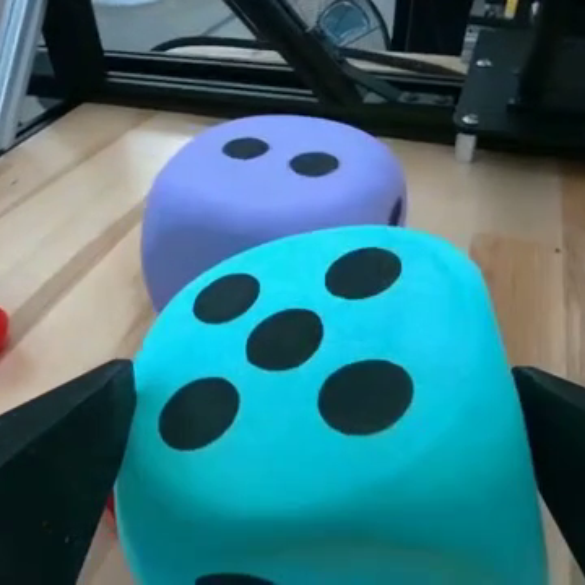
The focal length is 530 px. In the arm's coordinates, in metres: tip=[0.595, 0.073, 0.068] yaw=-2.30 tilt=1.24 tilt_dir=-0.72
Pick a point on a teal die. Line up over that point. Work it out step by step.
Teal die: pixel (329, 468)
Spot straight below the gripper: (322, 383)
Offset right in the picture ≈ -0.001 m
Offset up in the picture ≈ -0.026 m
Picture right, in the arm's axes = (cos(yaw), sin(yaw)) = (cos(-2.30), sin(-2.30)) = (-0.666, -0.746)
Picture up, in the arm's axes = (-sin(yaw), cos(yaw)) = (0.746, -0.666)
Move = offset right · picture right + offset up · picture up = -0.001 · (-0.666, -0.746) + (-0.026) · (0.746, -0.666) = (-0.019, 0.018) m
Goal = tip + move = (0.595, 0.073) + (-0.019, 0.018) = (0.576, 0.091) m
Distance to move = √((-0.019)² + 0.018²) = 0.026 m
Already lined up (within 0.02 m)? 0.026 ≥ 0.02, so no
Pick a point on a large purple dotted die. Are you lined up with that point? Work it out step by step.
Large purple dotted die: pixel (275, 177)
Spot straight below the gripper: (322, 383)
Offset right in the picture ≈ -0.009 m
Offset up in the picture ≈ 0.086 m
Picture right, in the arm's axes = (cos(yaw), sin(yaw)) = (cos(-2.30), sin(-2.30)) = (-0.666, -0.746)
Picture up, in the arm's axes = (-sin(yaw), cos(yaw)) = (0.746, -0.666)
Move = offset right · picture right + offset up · picture up = -0.009 · (-0.666, -0.746) + 0.086 · (0.746, -0.666) = (0.070, -0.051) m
Goal = tip + move = (0.595, 0.073) + (0.070, -0.051) = (0.665, 0.022) m
Distance to move = √(0.070² + (-0.051)²) = 0.087 m
Lined up (within 0.02 m)? 0.087 ≥ 0.02, so no
